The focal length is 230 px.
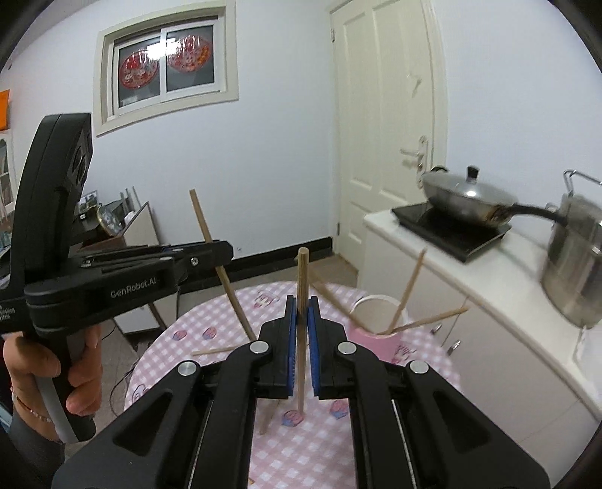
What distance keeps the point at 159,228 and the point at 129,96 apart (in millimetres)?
1037

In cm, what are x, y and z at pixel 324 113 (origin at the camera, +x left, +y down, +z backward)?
(-18.6, -98.6, -153.5)

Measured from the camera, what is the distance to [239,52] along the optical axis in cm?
112.6

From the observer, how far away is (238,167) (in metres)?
1.50

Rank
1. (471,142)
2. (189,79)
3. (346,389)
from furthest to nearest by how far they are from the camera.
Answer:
1. (189,79)
2. (471,142)
3. (346,389)

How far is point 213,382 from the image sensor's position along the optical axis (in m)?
0.06

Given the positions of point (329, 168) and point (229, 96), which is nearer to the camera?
point (229, 96)

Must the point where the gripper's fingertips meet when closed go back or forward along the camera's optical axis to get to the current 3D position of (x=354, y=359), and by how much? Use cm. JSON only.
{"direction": "back", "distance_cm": 5.6}

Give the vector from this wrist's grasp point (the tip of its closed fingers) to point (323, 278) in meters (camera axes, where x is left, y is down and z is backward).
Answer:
(-0.169, 0.208, -1.576)

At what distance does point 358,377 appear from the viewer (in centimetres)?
6.4

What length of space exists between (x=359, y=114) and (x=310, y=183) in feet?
2.17

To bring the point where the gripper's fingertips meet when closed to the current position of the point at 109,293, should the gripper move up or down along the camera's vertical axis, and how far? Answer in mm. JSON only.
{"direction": "up", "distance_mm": 17}

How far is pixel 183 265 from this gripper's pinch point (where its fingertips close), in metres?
0.07

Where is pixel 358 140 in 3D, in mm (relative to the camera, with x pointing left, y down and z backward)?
(-377, -676, -1366)

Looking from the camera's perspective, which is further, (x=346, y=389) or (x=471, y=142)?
(x=471, y=142)

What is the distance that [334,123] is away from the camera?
1.56 metres

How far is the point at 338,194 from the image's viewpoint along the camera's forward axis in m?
1.78

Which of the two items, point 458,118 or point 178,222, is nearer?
point 458,118

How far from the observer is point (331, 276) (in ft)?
5.65

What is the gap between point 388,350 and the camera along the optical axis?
279 millimetres

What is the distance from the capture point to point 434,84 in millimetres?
702

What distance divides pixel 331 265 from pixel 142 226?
4.617ft

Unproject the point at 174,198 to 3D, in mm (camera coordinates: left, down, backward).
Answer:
(868, -321, -1415)

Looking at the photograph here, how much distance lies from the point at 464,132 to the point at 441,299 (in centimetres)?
69.9

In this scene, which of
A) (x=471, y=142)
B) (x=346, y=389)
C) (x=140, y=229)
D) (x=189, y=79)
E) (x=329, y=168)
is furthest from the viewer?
(x=329, y=168)

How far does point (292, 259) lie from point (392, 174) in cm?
108.1

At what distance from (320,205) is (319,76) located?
104.3cm
